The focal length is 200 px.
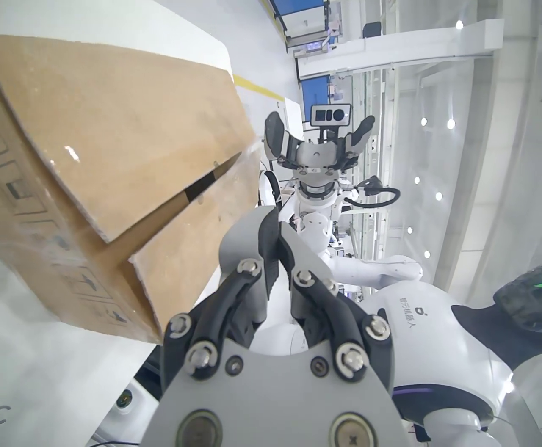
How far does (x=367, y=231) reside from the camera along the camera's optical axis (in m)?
6.38

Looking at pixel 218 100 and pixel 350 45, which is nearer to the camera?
pixel 218 100

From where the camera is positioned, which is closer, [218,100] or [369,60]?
[218,100]

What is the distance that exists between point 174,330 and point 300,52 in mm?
6854

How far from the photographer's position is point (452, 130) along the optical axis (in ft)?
14.68

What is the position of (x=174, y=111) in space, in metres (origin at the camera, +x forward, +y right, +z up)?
(0.192, -0.100, 0.109)

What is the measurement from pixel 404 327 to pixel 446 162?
20.148 feet

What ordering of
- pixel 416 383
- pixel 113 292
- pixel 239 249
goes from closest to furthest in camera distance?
1. pixel 239 249
2. pixel 113 292
3. pixel 416 383

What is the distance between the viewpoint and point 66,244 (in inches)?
4.88

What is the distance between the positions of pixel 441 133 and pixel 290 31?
4.36m

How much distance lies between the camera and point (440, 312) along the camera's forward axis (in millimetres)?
412

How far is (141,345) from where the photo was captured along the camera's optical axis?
0.33 meters

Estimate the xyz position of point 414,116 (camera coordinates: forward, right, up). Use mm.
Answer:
(5434, 3832, 2973)

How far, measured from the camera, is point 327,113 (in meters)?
0.33

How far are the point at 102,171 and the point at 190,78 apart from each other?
16.5 cm

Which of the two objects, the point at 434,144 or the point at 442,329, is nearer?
the point at 442,329

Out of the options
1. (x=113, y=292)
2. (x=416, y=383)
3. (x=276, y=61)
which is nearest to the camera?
(x=113, y=292)

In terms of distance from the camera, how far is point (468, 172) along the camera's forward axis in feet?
14.00

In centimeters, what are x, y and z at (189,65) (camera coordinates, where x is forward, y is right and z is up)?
(22.4, -10.1, 18.2)

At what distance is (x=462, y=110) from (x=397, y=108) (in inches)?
65.50

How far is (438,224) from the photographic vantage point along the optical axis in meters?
5.32

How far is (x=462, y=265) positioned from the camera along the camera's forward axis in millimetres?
4892

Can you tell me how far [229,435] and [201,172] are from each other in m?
0.22
